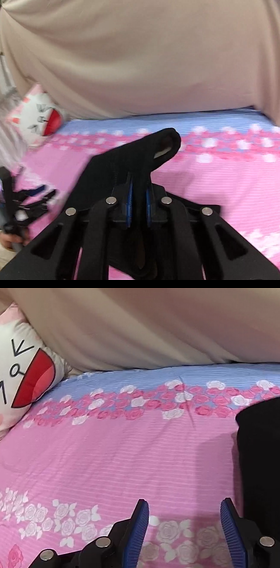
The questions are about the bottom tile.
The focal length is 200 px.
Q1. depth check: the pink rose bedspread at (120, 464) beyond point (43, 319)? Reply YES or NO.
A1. NO

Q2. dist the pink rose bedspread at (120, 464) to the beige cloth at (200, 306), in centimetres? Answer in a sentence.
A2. The beige cloth at (200, 306) lies at a distance from the pink rose bedspread at (120, 464) of about 30.4 cm.

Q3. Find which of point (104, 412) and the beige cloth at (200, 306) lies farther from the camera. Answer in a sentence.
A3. Depth comparison of point (104, 412) and the beige cloth at (200, 306): the farther is point (104, 412).

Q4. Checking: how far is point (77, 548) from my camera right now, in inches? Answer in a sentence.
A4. Point (77, 548) is at a depth of 7.2 in.

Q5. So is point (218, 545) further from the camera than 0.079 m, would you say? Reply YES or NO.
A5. YES

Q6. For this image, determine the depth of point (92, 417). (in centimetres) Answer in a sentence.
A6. The range from the camera to point (92, 417) is 39.4 cm.

